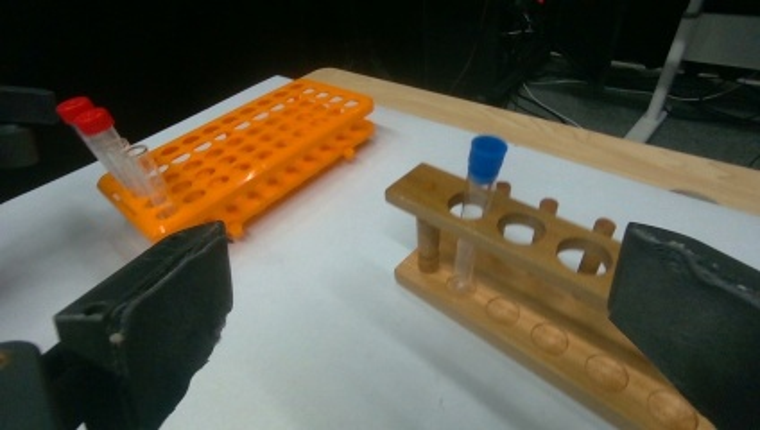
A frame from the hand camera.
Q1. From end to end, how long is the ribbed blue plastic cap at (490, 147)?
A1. 0.9 in.

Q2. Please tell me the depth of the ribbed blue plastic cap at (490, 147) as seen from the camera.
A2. 6.8 in.

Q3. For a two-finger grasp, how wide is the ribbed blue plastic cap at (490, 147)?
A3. 0.6 in.

